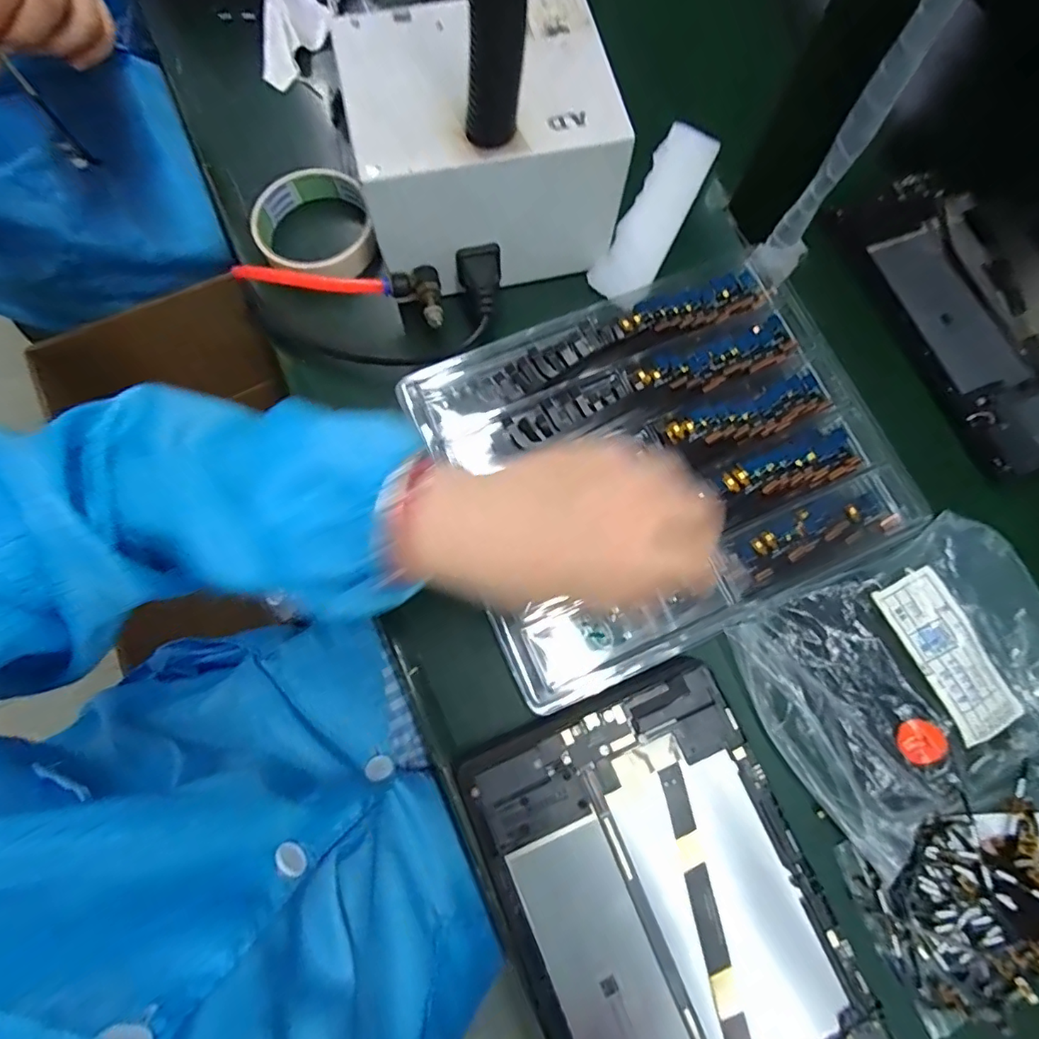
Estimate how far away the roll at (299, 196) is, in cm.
38.4
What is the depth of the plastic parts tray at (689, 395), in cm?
33.1
